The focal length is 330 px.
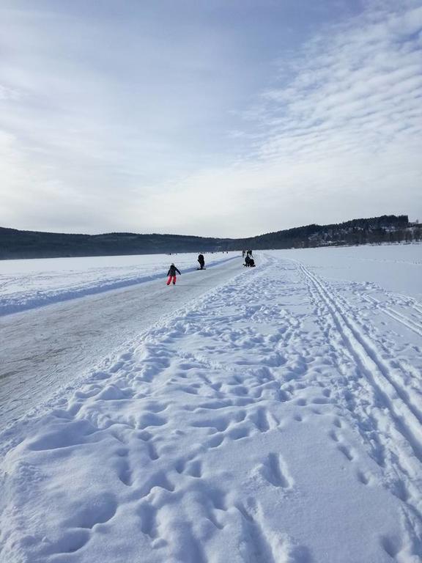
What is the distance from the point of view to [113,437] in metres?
3.53

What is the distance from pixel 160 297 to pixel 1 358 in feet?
25.3

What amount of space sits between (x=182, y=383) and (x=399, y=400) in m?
2.91

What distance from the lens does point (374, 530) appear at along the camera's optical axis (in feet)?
7.79

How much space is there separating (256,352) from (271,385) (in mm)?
1551

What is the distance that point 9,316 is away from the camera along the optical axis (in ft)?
33.7

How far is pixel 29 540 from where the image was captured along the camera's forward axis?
7.38 feet

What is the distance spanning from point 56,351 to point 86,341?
0.78 metres

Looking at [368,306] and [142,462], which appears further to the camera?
[368,306]

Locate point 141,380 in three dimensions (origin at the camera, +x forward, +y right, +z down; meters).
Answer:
(5.07, -1.07, 1.52)

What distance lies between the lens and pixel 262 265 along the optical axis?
1399 inches

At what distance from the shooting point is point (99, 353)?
20.7ft

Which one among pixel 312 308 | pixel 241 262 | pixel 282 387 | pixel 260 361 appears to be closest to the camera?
pixel 282 387

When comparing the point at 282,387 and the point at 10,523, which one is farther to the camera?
the point at 282,387

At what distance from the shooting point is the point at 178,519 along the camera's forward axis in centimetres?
246

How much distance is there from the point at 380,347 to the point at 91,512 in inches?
227

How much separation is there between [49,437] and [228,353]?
3511mm

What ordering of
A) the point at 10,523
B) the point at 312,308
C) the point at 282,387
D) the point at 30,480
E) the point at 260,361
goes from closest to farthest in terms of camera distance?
the point at 10,523 → the point at 30,480 → the point at 282,387 → the point at 260,361 → the point at 312,308

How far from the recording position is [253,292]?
14391 mm

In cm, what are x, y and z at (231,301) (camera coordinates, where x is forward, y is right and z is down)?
(1197, 76, 73)

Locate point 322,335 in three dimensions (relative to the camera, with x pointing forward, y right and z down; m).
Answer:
(7.48, 2.54, 1.22)

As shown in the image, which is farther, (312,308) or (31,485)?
(312,308)

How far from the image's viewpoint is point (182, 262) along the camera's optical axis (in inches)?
1777
